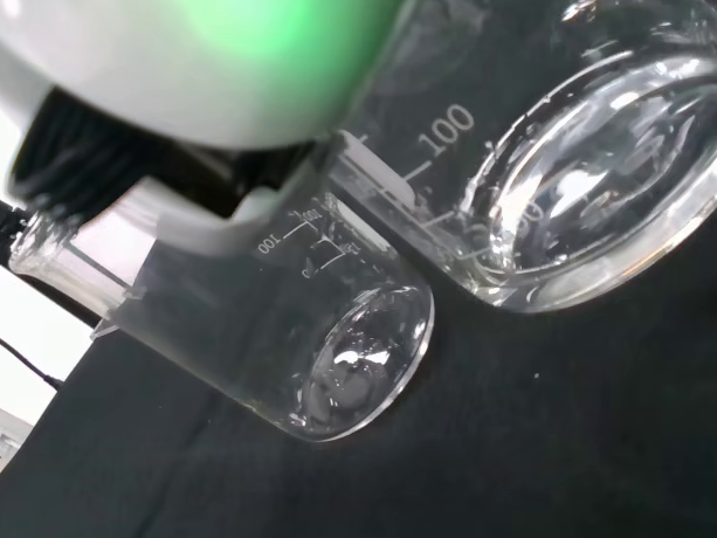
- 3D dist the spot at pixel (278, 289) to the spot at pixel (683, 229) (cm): 10
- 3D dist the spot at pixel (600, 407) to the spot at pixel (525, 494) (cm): 2
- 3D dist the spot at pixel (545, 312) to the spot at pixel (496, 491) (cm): 5
